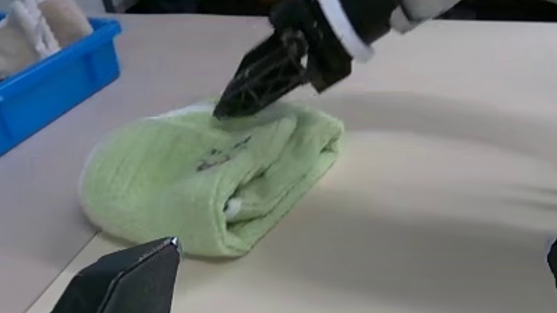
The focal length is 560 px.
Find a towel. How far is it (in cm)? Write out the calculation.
Location: (201, 173)
Edges: (83, 172), (316, 184)
Apparent size = sqrt((316 - 83)^2 + (184 - 172)^2) = 233 px
Real size ≈ 16.1 cm
Distance from the camera = focal length * real size / apparent size = 560 * 16.1 / 233 = 38.7 cm
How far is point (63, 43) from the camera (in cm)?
60.9
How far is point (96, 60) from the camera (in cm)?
59.4
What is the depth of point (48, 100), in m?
0.54
